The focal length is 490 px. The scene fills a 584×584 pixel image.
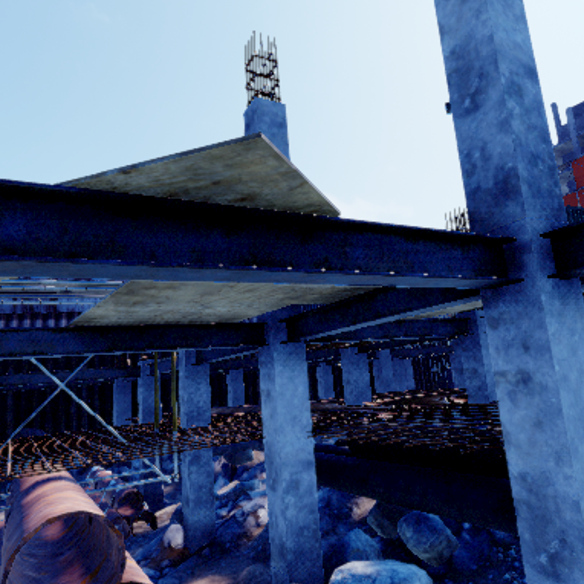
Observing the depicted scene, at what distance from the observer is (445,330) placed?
10.4m

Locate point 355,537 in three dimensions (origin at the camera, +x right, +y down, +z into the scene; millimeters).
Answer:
(1134, 4209, 8558)

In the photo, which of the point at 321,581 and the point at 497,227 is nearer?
the point at 497,227

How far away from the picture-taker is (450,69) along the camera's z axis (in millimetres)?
4692

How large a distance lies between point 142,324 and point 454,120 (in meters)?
5.15

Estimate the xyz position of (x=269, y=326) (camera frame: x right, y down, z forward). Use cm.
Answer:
(-33, 55, 828)

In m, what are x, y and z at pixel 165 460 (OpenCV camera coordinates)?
(-5.65, 7.67, 23.39)

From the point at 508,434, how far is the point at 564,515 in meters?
0.71

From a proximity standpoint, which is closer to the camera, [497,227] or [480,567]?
[497,227]

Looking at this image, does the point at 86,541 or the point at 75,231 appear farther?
the point at 86,541

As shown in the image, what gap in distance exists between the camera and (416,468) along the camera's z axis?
839 cm

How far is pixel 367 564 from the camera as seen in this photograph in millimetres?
6943

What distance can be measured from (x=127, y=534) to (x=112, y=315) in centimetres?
954

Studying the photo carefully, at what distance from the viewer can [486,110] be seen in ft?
14.1

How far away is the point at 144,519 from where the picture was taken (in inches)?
589

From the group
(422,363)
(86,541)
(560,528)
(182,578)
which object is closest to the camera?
(560,528)

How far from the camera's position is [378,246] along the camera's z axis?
347cm

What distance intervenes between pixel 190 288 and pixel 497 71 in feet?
11.7

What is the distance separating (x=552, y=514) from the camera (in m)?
3.73

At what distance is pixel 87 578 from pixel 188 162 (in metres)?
7.07

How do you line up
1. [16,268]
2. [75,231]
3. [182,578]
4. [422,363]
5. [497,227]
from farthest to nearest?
[422,363] > [182,578] > [497,227] > [75,231] > [16,268]

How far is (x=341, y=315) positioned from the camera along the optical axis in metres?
6.87

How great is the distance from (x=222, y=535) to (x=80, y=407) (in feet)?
50.4
